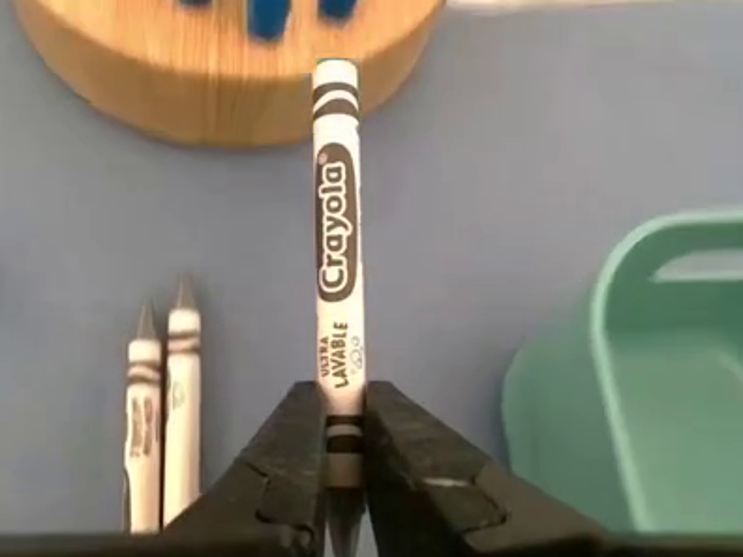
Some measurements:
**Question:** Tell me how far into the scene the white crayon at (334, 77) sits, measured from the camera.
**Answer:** 11 centimeters

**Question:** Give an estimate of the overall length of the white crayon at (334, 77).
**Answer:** 7 centimeters

